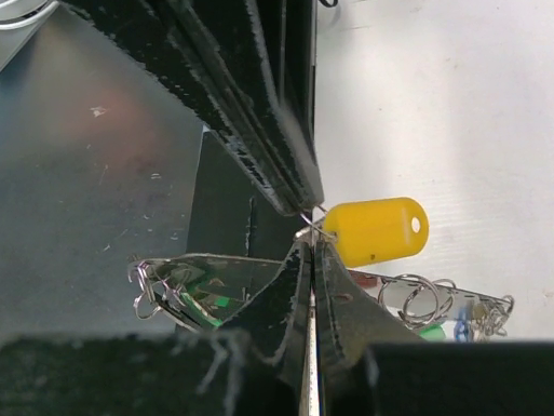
(1) If I'm looking through this camera, how far away is point (217, 84) in cm?
Solution: Roughly 13.6 cm.
(2) Checking: how far is point (391, 68) from my camera right now in cm?
Solution: Roughly 47.1 cm.
(3) Is it the case that point (298, 83) is closer to the camera than point (441, 249)? (yes/no)
Solution: Yes.
(4) Tell me the distance from the viewpoint to point (291, 286). (Unit: cm)
Solution: Roughly 10.5 cm.
(5) Point (418, 191) — depth in cm?
Solution: Roughly 40.9 cm.
(6) what is distance between point (391, 68) and point (298, 83)
(Unit: cm)
Solution: Roughly 33.6 cm.
(7) How far does the camera sit from point (109, 415) in cm?
Solution: Roughly 3.1 cm.
